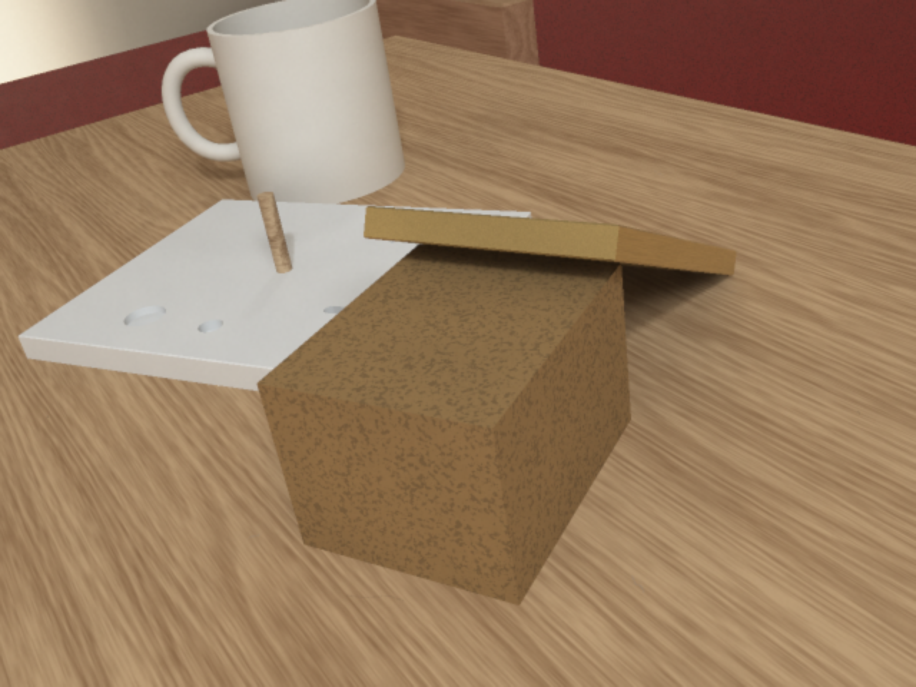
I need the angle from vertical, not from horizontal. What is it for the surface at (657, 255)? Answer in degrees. 0
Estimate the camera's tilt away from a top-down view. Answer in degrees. 60
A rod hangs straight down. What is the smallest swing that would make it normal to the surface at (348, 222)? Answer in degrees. 0
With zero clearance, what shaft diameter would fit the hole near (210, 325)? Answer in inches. 0.4
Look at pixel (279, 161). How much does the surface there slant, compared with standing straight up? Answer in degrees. 0
